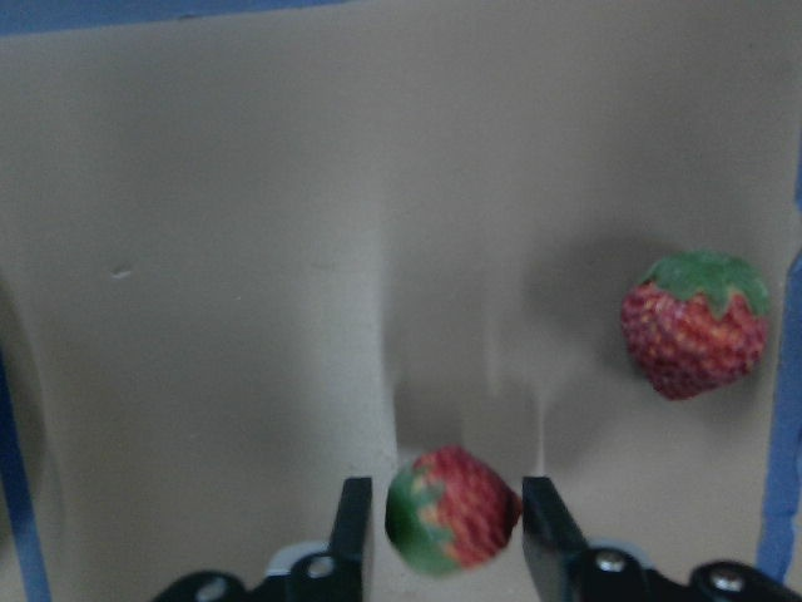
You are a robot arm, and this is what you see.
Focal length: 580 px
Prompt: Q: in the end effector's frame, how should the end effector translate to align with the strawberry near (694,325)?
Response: 5.2 cm to the right and 5.6 cm up, then it's aligned.

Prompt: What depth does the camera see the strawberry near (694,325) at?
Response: Close to 12.6 cm.

